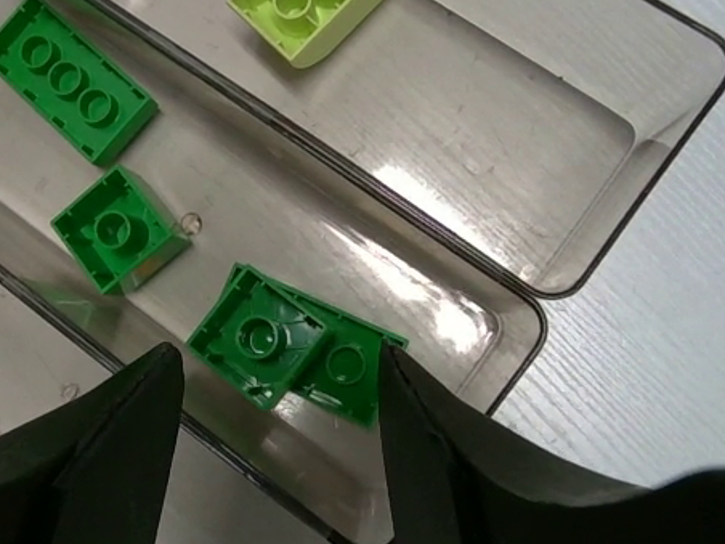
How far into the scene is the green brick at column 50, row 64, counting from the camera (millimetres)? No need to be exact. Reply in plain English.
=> Looks like 230 mm.
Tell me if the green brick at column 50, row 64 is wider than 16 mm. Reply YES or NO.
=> YES
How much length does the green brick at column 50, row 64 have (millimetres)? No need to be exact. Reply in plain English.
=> It's 66 mm long.
